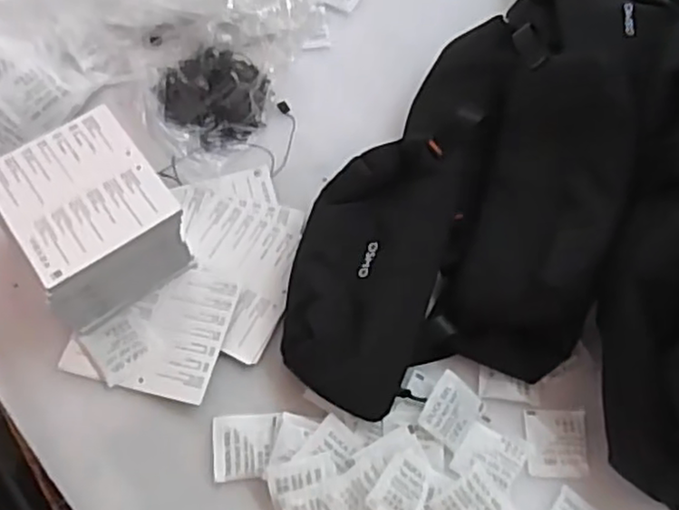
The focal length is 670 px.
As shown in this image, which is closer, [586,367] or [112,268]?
[112,268]

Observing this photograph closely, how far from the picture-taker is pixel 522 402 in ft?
1.460

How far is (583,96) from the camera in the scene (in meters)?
0.430

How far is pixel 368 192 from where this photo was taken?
46.3 centimetres

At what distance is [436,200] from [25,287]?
0.937ft

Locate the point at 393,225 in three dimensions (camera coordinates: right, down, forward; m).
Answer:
(0.037, -0.020, 0.452)

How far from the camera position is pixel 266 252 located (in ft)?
1.565

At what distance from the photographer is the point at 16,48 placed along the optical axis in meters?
0.480

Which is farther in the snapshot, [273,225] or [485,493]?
[273,225]

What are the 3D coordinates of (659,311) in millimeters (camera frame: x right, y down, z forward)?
(182, 32, 383)

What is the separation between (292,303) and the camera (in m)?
0.426

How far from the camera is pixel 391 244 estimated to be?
44.8cm

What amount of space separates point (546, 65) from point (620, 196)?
118mm

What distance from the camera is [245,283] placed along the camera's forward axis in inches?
18.29

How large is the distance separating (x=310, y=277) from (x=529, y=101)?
0.191 m

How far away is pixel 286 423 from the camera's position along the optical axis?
41.7cm

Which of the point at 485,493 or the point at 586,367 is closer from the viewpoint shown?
the point at 485,493

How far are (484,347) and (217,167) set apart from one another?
0.235m

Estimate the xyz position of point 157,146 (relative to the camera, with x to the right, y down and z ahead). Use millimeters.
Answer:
(-135, -80, 499)

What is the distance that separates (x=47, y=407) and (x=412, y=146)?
29.4cm

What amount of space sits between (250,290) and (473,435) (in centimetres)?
17.6
